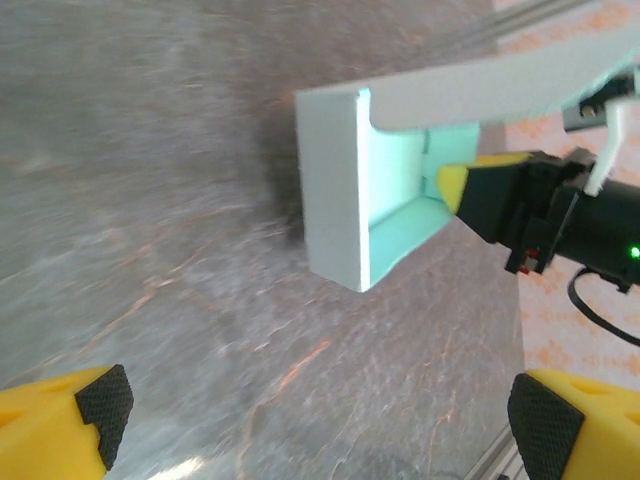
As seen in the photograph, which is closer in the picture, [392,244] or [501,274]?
[392,244]

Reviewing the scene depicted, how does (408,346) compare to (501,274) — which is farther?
(501,274)

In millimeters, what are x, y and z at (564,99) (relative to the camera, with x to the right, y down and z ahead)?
(88, -50, 137)

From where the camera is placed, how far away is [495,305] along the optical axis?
0.568 metres

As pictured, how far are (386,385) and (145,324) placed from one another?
0.719ft

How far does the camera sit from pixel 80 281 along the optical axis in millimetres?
158

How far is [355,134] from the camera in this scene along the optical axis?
0.570ft

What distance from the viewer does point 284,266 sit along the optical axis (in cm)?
24.7

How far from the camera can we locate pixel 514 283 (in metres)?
0.657

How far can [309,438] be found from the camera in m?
0.252

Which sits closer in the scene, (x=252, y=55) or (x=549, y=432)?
(x=549, y=432)

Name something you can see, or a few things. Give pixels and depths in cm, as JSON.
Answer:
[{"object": "box", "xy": [335, 191], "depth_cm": 19.5}]

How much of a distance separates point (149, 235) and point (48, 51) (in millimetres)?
83

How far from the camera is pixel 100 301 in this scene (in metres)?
0.163

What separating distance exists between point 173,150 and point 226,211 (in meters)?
0.042

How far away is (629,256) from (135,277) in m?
0.267

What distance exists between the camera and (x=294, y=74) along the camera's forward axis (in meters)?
0.269

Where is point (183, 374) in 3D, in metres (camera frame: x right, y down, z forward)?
(-0.064, 0.065, 0.189)
